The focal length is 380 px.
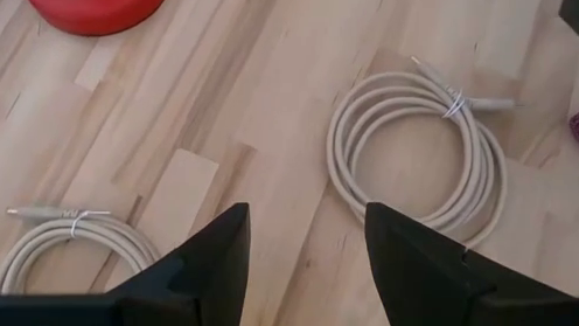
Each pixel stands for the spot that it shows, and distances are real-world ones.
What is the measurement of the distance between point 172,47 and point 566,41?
38.7 centimetres

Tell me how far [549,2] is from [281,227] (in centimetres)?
35.3

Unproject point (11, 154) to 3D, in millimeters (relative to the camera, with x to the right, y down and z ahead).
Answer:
(-248, -7, 325)

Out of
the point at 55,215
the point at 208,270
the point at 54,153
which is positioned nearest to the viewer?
the point at 208,270

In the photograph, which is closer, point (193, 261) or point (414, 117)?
point (193, 261)

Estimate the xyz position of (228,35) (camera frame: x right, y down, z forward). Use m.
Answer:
(-0.060, -0.124, 0.363)

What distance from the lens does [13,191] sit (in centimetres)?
31.8

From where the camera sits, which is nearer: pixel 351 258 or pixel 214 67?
pixel 351 258

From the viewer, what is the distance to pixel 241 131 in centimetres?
34.0

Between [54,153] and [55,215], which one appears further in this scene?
[54,153]

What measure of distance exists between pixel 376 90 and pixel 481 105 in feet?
0.32

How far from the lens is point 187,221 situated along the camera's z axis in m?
0.32

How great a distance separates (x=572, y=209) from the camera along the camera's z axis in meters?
0.34

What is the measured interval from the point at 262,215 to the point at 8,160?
0.23 m

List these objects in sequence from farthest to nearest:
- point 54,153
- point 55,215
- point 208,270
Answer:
point 54,153 → point 55,215 → point 208,270

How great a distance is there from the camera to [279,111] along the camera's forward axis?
0.35m

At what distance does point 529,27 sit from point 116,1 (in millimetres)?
402

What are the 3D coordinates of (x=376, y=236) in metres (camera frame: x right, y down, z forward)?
(0.022, 0.019, 0.098)

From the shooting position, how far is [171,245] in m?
0.31

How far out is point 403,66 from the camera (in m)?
0.36

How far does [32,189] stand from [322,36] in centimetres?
29.9

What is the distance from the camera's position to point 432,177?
33.8 cm

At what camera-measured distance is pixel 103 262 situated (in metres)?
0.31
